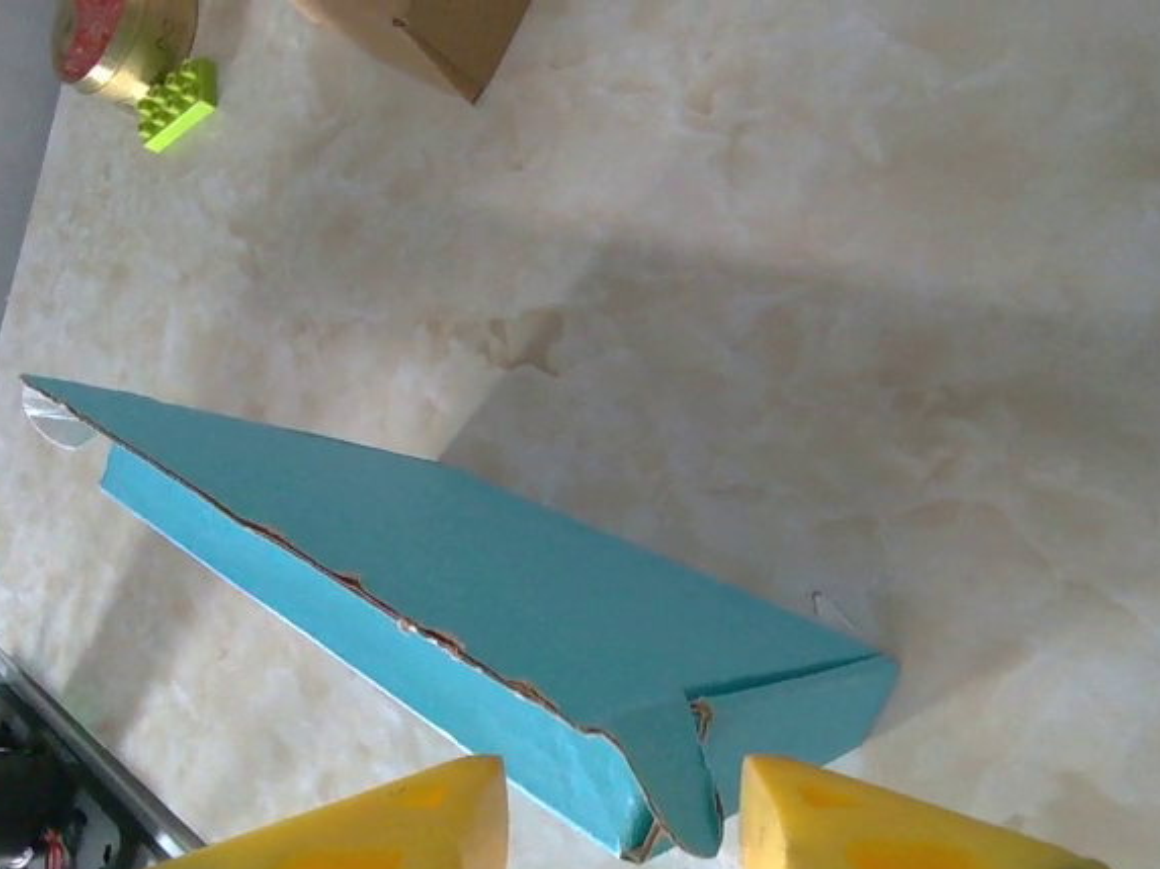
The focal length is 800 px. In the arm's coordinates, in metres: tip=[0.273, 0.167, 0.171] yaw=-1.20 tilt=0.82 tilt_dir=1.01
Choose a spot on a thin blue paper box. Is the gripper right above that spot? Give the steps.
Thin blue paper box: pixel (563, 649)
Where the gripper would land: (924, 701)
Gap right in the image ≈ -0.031 m
Gap up in the image ≈ 0.016 m
Image right, in the arm's axes = (cos(yaw), sin(yaw)) = (cos(-1.20), sin(-1.20)) = (0.362, -0.932)
Image up, in the arm's axes = (-sin(yaw), cos(yaw)) = (0.932, 0.362)
Move = gap right × image right + gap up × image up = -0.031 × (0.362, -0.932) + 0.016 × (0.932, 0.362) = (0.004, 0.035) m
Target = tip + move = (0.273, 0.167) + (0.004, 0.035) = (0.277, 0.202) m
Length of the move = √(0.004² + 0.035²) = 0.035 m
Lined up (within 0.02 m)? 0.035 ≥ 0.02, so no
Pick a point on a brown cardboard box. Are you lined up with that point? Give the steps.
Brown cardboard box: pixel (450, 41)
Where the gripper would land: (924, 701)
Gap right in the image ≈ -0.161 m
Gap up in the image ≈ 0.259 m
Image right, in the arm's axes = (cos(yaw), sin(yaw)) = (cos(-1.20), sin(-1.20)) = (0.362, -0.932)
Image up, in the arm's axes = (-sin(yaw), cos(yaw)) = (0.932, 0.362)
Move = gap right × image right + gap up × image up = -0.161 × (0.362, -0.932) + 0.259 × (0.932, 0.362) = (0.183, 0.244) m
Target = tip + move = (0.273, 0.167) + (0.183, 0.244) = (0.456, 0.411) m
Length of the move = √(0.183² + 0.244²) = 0.305 m
Lined up (within 0.02 m)? 0.305 ≥ 0.02, so no
